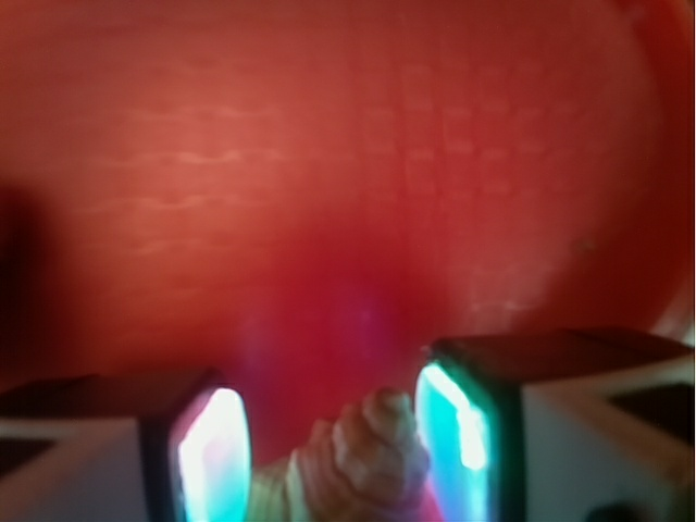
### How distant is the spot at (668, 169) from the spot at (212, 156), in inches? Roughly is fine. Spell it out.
four inches

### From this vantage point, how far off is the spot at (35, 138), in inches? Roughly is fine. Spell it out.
three inches

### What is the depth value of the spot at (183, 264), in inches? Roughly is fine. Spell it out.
three inches

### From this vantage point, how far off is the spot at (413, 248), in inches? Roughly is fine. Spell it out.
three inches

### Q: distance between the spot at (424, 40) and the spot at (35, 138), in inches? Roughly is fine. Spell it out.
three inches

